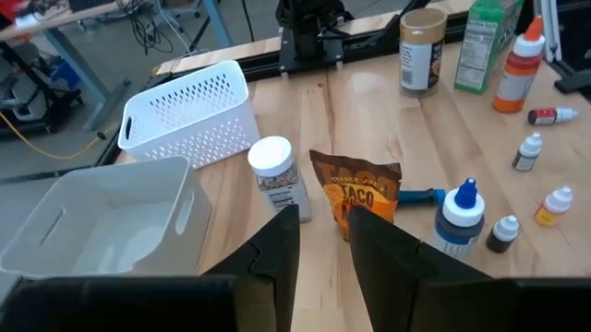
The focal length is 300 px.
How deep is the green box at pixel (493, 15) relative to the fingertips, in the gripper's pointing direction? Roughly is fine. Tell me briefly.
Around 31 cm to go.
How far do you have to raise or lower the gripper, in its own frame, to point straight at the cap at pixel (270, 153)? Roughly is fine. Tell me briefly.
Move 3 cm down.
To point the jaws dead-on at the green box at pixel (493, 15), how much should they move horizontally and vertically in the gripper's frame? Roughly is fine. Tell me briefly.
It needs 23 cm to the right and 11 cm up.
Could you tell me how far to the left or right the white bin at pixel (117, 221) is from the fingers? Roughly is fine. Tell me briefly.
27 cm to the left.
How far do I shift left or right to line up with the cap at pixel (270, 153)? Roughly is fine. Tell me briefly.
Looks like 4 cm to the left.
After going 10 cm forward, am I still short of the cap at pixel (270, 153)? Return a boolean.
true
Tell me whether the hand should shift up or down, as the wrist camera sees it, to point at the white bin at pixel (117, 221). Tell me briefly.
Go down.
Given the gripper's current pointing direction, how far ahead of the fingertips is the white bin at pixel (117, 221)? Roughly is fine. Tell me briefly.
Close to 28 cm.
